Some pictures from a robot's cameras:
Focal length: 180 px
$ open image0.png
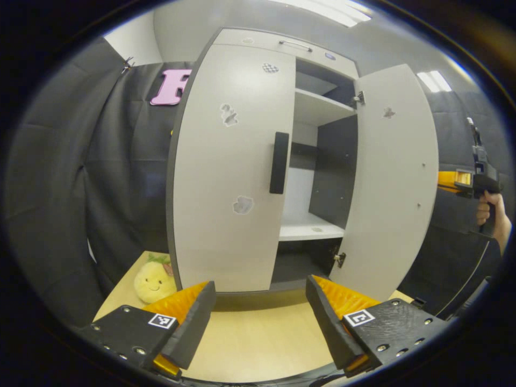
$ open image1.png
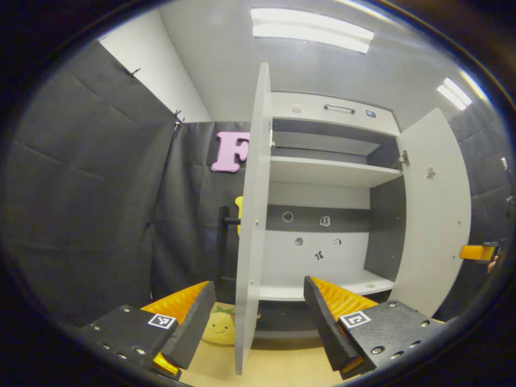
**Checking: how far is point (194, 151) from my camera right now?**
947 millimeters

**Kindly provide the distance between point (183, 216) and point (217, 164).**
366 millimeters

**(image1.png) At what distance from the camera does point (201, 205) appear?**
852 millimeters

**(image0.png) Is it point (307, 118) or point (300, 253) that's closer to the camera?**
point (307, 118)

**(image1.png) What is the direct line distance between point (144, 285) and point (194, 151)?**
988 millimeters

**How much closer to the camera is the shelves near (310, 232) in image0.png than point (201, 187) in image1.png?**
375 millimeters

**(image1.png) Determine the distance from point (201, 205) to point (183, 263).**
368 millimeters

